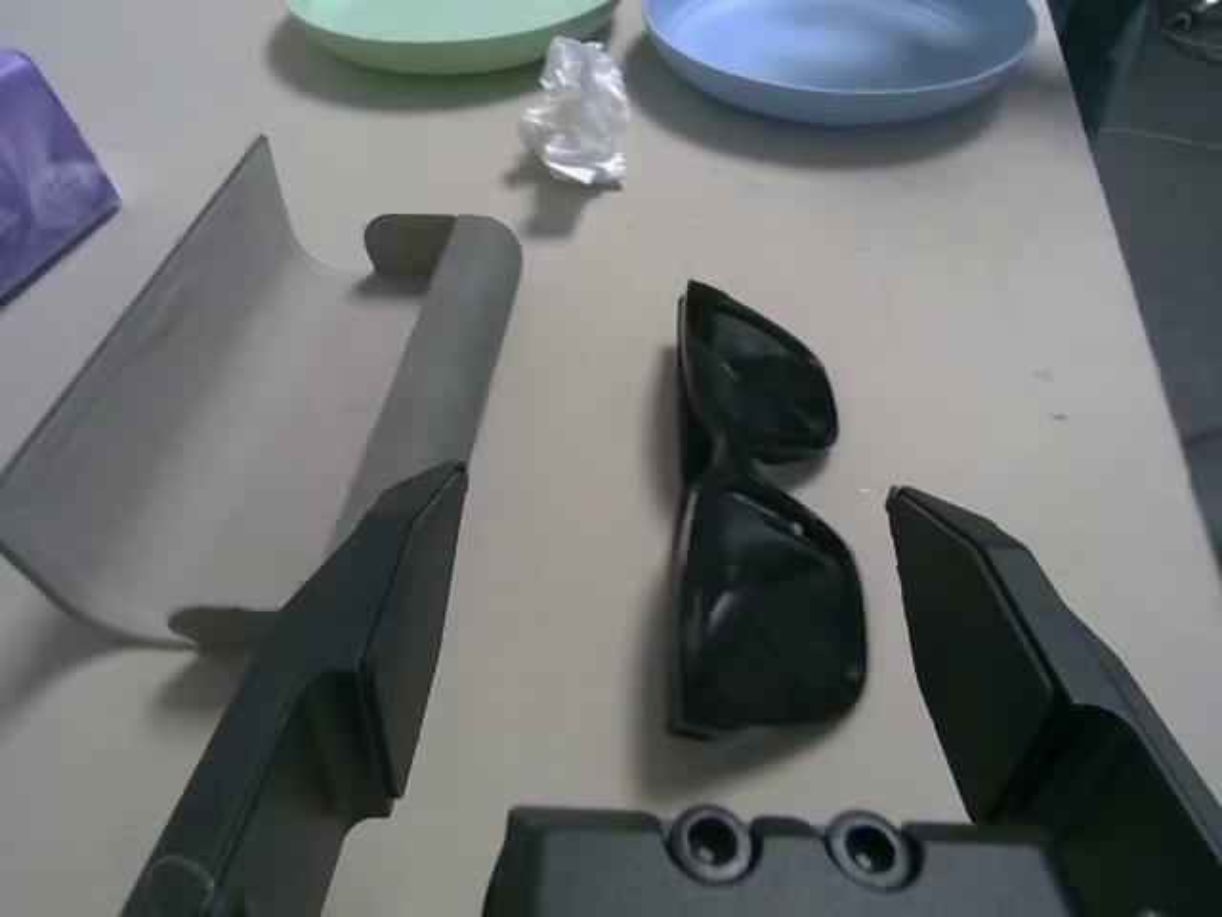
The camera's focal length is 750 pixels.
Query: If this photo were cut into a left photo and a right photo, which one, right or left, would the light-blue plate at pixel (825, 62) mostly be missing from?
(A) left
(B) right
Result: A
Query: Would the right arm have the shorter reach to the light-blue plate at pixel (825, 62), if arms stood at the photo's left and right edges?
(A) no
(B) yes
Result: B
